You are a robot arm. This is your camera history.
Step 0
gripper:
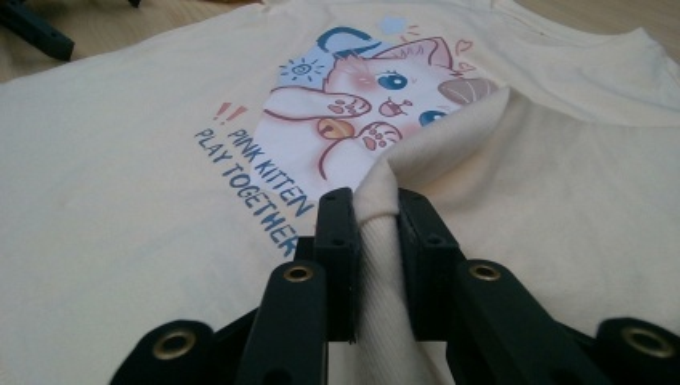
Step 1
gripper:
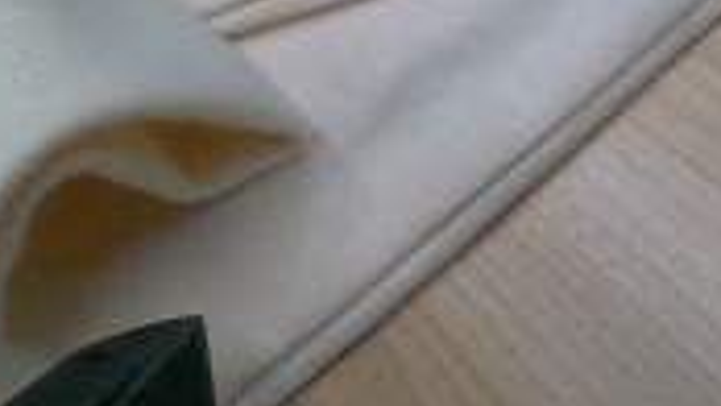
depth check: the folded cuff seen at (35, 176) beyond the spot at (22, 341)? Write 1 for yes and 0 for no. 0
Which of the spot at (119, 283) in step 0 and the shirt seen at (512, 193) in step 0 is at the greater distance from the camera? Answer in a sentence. The shirt seen at (512, 193) in step 0 is more distant.
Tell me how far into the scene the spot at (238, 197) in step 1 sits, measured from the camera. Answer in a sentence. I'd estimate 117 millimetres.
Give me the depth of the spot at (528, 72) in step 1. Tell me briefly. Maybe 120 millimetres.
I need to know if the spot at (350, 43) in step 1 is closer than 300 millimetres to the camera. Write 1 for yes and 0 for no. 1
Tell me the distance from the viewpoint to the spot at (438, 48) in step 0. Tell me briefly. Roughly 280 millimetres from the viewpoint.
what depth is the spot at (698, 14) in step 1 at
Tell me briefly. 123 millimetres, roughly.
